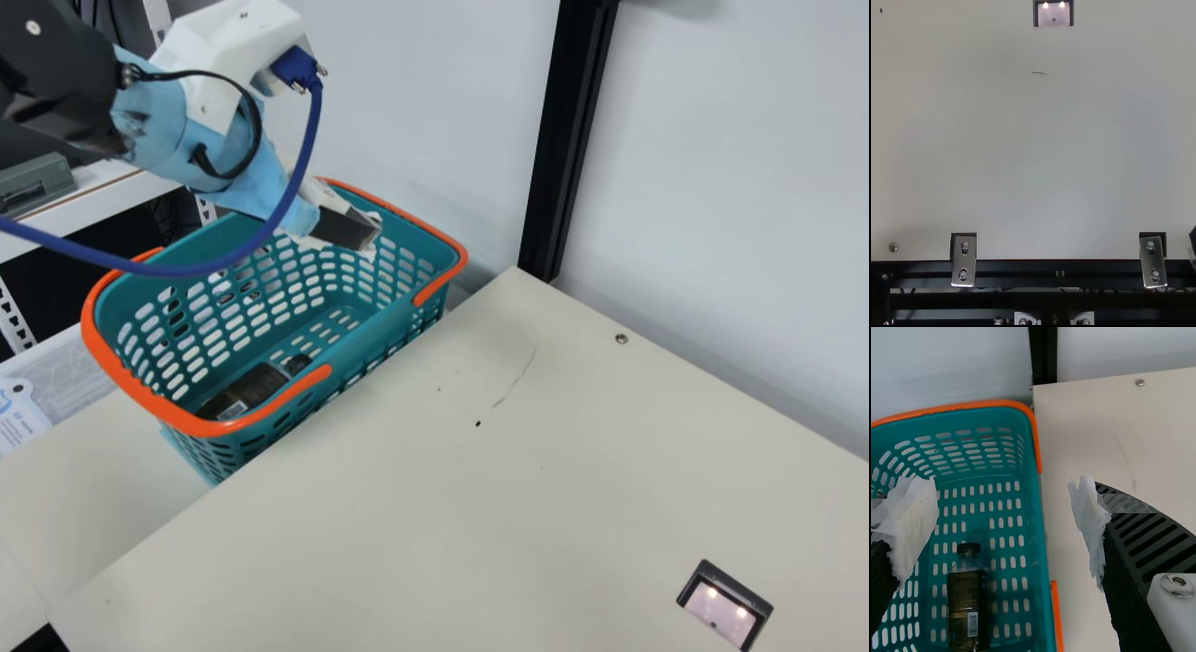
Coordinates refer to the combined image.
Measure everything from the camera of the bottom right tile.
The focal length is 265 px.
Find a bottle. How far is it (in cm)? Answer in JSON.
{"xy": [968, 601], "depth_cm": 39.8}
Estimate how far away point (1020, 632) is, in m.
0.44
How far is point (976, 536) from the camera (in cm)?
50.4
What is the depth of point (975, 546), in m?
0.45
